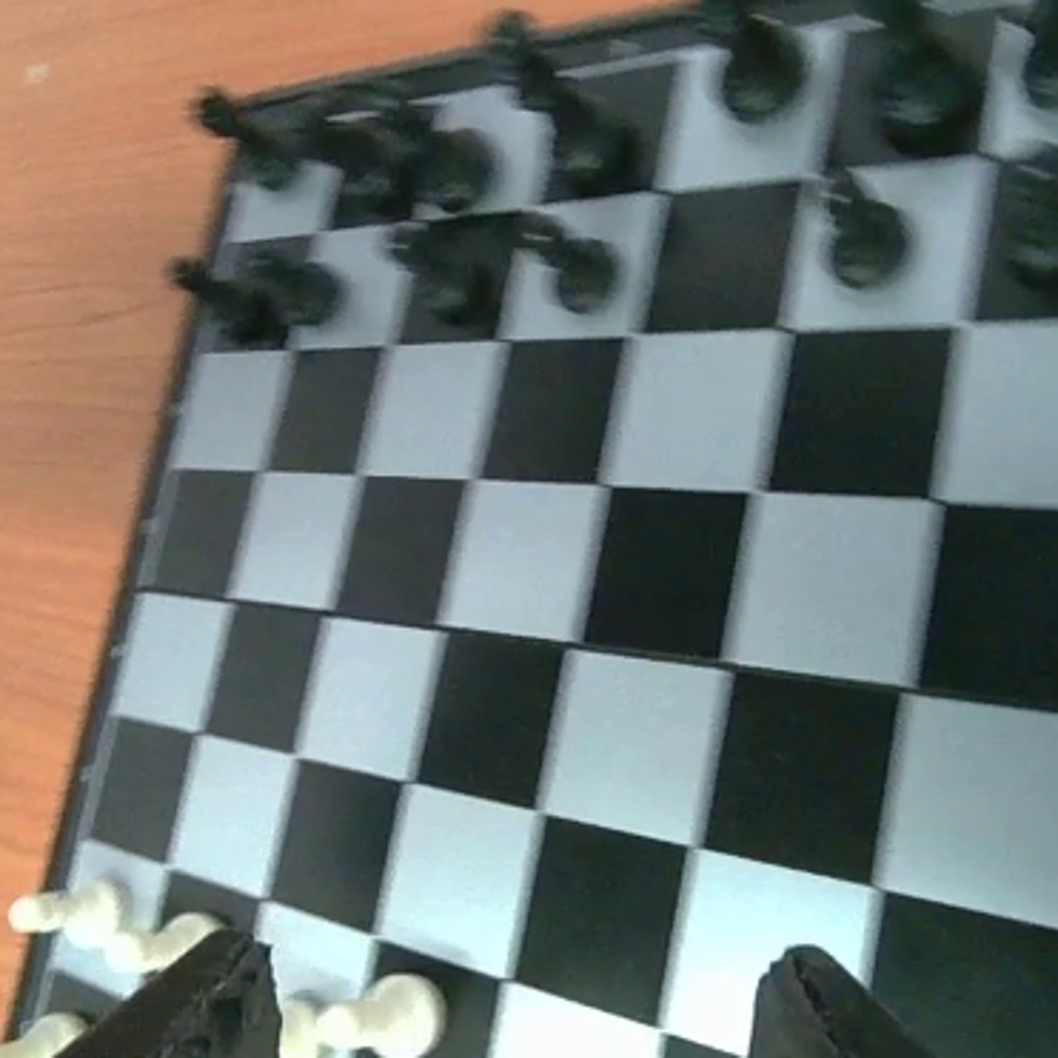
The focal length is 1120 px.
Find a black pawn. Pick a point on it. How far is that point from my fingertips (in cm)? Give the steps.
Where the fingertips would meet: at (526, 988), depth ≈ 9.6 cm
Black pawn: at (583, 263), depth ≈ 22.5 cm
Ahead = object depth - fingertip depth = 22.5 - 9.6 = 12.9 cm
Right of the fingertips ≈ 1.3 cm
Down from the fingertips ≈ -10.2 cm
Total distance = √(ahead² + right² + down²) = √(12.9² + 1.3² + (-10.2)²) = 16.5 cm
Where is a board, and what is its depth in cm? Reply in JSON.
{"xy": [939, 625], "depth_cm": 18.2}
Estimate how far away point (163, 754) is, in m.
0.268
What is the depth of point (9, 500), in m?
0.352
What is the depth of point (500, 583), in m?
0.228
